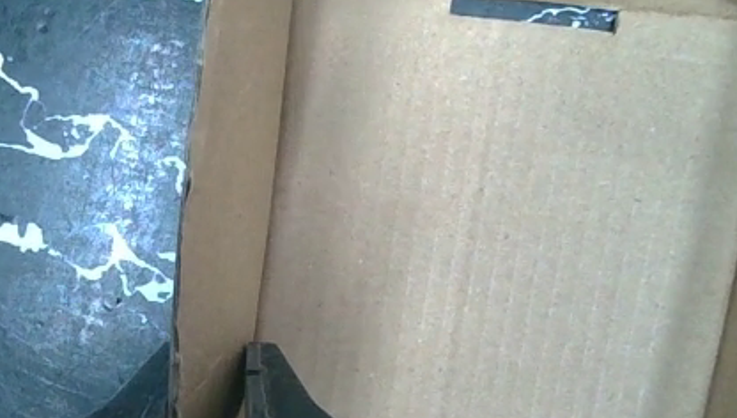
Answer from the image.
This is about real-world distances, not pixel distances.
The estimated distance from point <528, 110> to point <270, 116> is 4.8 cm.
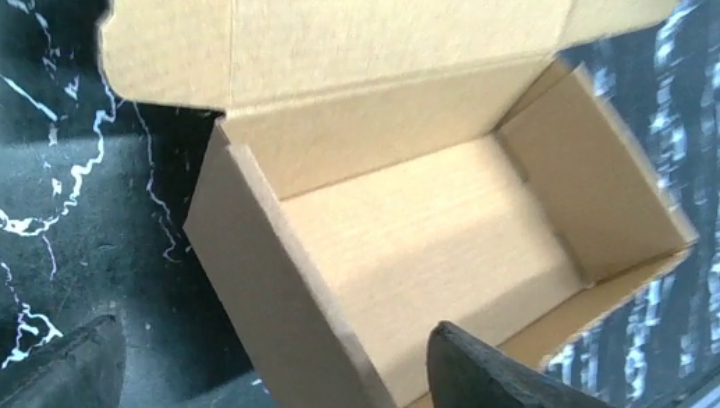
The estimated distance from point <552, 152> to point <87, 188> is 20.9 cm.
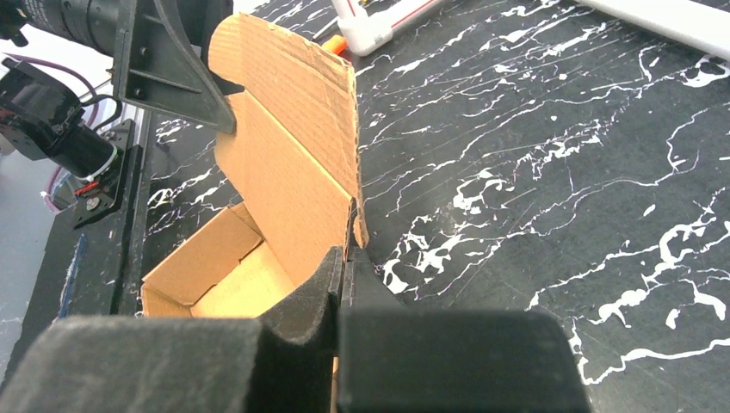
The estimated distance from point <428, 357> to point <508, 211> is 25.8 cm.
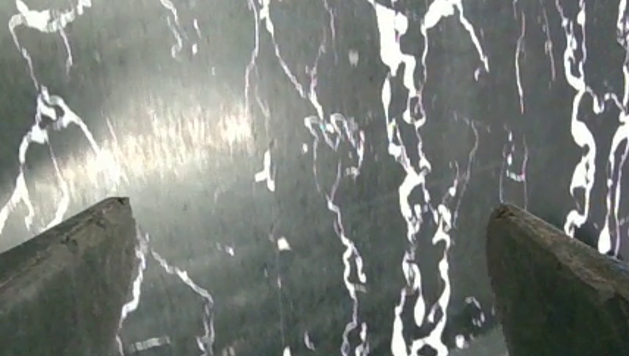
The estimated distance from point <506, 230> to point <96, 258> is 8.4 cm.
